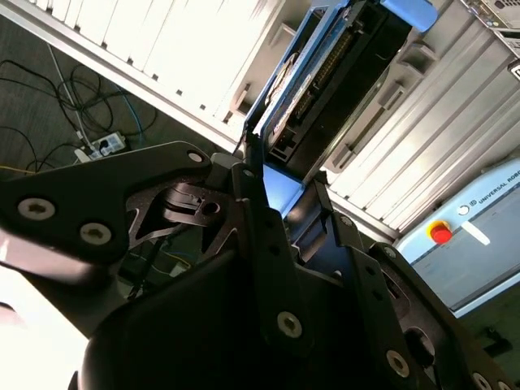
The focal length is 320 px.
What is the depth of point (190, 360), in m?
0.058
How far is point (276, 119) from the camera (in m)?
0.148
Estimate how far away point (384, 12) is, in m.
0.122
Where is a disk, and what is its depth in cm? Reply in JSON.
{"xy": [325, 89], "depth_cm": 13.2}
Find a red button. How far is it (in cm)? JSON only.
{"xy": [439, 233], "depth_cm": 51.4}
